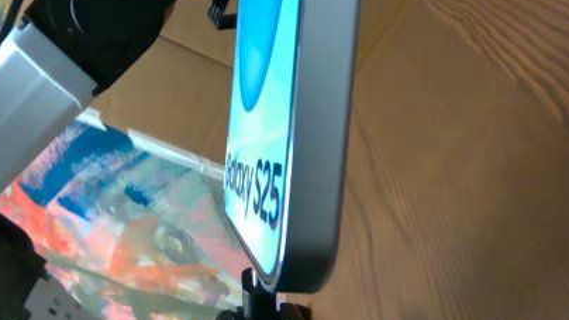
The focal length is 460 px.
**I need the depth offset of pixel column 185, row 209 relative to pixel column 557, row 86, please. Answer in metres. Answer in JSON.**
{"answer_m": 0.606}

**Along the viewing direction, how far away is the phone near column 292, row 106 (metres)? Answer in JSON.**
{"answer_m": 0.055}

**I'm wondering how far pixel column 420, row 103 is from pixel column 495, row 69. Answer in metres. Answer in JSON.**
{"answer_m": 0.116}

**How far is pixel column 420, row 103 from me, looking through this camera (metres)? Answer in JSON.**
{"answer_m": 0.592}

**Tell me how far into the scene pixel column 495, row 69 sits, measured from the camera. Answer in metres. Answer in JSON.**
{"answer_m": 0.487}

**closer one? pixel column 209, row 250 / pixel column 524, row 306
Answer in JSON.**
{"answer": "pixel column 524, row 306"}

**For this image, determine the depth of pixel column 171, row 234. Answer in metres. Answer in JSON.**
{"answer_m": 1.048}

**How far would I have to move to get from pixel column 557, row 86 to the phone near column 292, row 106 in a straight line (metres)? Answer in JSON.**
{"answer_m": 0.418}

